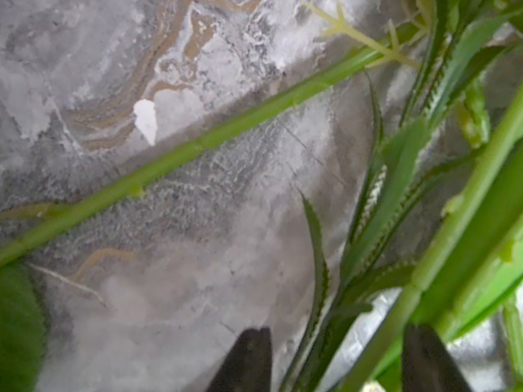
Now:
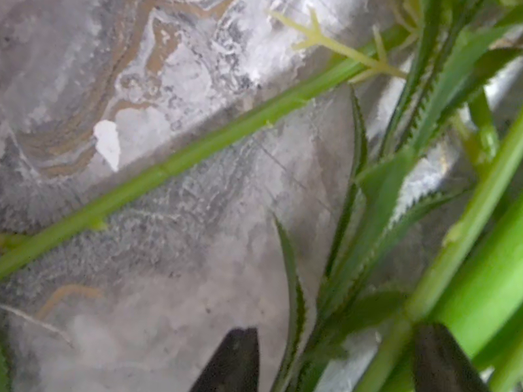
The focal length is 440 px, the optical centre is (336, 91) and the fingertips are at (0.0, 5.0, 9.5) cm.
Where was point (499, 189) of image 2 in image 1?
[494, 170]
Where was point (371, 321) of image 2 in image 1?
[385, 285]
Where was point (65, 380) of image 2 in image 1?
[97, 337]
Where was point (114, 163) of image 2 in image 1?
[150, 138]
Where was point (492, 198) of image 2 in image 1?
[488, 178]
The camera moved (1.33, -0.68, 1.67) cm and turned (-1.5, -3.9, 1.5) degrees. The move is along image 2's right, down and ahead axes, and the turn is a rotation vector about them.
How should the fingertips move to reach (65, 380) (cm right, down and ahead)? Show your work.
Match in image 1: (97, 337)
Lens distortion: small
Corrected for the turn = (97, 337) rotated by (1.5, 3.9, -1.5) degrees = (143, 320)
Parallax in x = 143 - 65 = 78 px
Pixels from centre = 143 - 336 = -193 px
Depth = (focal length * move right - pixels from centre * move ahead) / parallax = (440 * 1.33 - (-193) * 1.67) / 78 = (585.2 - (-322.31)) / 78 = 907.51 / 78 = 11.6 cm
Right of the camera ~ -7.2 cm
Down from the camera ~ 7.1 cm
Offset = (right, down, depth) - fingertips = (-7.2, 7.1, 11.6) - (0.0, 5.0, 9.5) = (-7.2, 2.1, 2.1) cm
Would closing now pinch that exact spot? no
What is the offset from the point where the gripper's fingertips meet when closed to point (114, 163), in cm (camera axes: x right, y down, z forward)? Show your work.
Match in image 1: (150, 138)
Lens distortion: small
Corrected for the turn = (150, 138) rotated by (1.5, 3.9, -1.5) degrees = (186, 130)
Parallax in x = 186 - 114 = 72 px
Pixels from centre = 186 - 336 = -150 px
Depth = (focal length * move right - pixels from centre * move ahead) / parallax = (440 * 1.33 - (-150) * 1.67) / 72 = (585.2 - (-250.5)) / 72 = 835.7 / 72 = 11.6 cm
Right of the camera = (x - centre x) * depth / focal length = (114 - 336) * 11.6 / 440 = -5.9 cm
Down from the camera = (y - centre y) * depth / focal length = (163 - 91) * 11.6 / 440 = 1.9 cm
Offset = (right, down, depth) - fingertips = (-5.9, 1.9, 11.6) - (0.0, 5.0, 9.5) = (-5.9, -3.1, 2.1) cm
Would closing now pinch that exact spot? no
